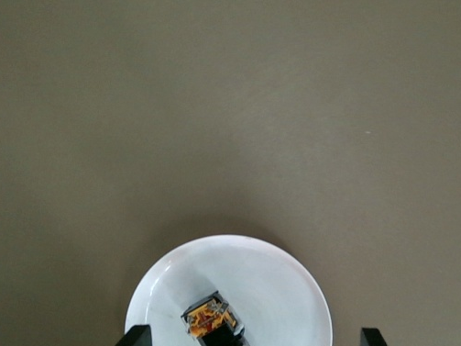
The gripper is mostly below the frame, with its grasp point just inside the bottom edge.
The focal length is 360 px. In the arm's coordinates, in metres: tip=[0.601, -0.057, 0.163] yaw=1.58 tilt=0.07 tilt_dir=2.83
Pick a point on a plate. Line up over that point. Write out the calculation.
Plate: pixel (273, 293)
Spot straight below the gripper: (265, 263)
Gap right in the image ≈ 0.007 m
Gap up in the image ≈ -0.028 m
Image right, in the arm's axes = (cos(yaw), sin(yaw)) = (cos(1.58), sin(1.58)) = (-0.009, 1.000)
Image up, in the arm's axes = (-sin(yaw), cos(yaw)) = (-1.000, -0.009)
Move = gap right × image right + gap up × image up = 0.007 × (-0.009, 1.000) + (-0.028) × (-1.000, -0.009) = (0.028, 0.007) m
New position = tip + move = (0.601, -0.057) + (0.028, 0.007) = (0.629, -0.050) m
Length of the move = √(0.028² + 0.007²) = 0.029 m
Lined up to begin with (within 0.02 m)? 0.029 ≥ 0.02, so no
